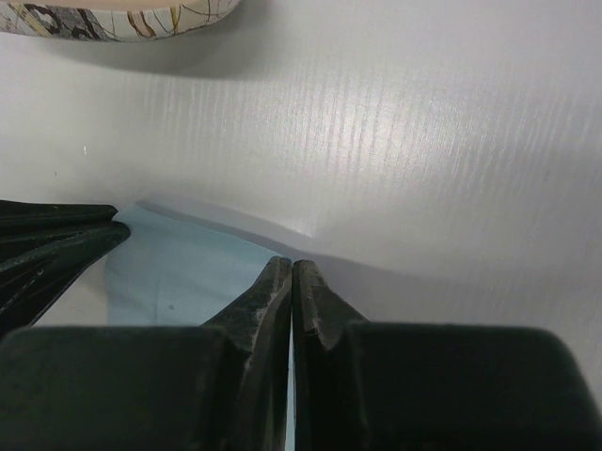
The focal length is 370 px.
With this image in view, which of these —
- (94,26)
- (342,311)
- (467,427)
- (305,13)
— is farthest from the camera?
(305,13)

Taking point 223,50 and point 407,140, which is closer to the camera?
point 407,140

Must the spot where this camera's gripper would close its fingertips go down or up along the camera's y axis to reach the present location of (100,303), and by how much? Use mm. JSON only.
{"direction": "down", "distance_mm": 33}

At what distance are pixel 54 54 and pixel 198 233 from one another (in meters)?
0.138

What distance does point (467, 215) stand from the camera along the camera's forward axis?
14.0cm

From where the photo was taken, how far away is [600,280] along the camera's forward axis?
0.414 feet

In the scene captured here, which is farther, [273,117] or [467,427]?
[273,117]

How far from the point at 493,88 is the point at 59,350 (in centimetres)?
14.8

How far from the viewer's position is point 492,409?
29 millimetres

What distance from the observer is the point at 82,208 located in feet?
0.617

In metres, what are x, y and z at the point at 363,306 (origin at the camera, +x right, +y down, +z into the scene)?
(0.028, 0.036, 0.160)

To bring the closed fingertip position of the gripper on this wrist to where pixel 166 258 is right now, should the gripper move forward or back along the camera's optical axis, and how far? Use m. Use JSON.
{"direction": "forward", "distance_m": 0.057}

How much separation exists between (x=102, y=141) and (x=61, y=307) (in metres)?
0.119

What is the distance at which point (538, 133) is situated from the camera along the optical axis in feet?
0.421

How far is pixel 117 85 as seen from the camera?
0.646 ft

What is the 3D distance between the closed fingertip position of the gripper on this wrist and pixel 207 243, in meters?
0.063

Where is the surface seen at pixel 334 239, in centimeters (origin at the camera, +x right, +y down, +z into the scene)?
(1.6, 0.7, 16.1)

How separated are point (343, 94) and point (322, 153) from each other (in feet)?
0.085

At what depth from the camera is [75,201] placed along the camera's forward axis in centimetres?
21.9

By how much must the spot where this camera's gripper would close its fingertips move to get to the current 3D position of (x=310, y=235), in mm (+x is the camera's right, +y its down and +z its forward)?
(8, -13, 16)

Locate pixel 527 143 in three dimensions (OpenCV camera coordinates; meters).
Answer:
(0.081, -0.028, 0.130)

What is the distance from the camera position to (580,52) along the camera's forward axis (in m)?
0.121

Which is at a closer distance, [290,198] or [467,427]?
[467,427]

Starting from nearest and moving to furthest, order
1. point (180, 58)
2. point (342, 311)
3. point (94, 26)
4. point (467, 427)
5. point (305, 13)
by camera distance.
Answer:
point (467, 427) → point (342, 311) → point (94, 26) → point (305, 13) → point (180, 58)

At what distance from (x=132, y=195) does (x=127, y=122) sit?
39 millimetres

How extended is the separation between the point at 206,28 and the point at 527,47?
13.5cm

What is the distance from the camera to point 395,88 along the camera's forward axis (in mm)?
145
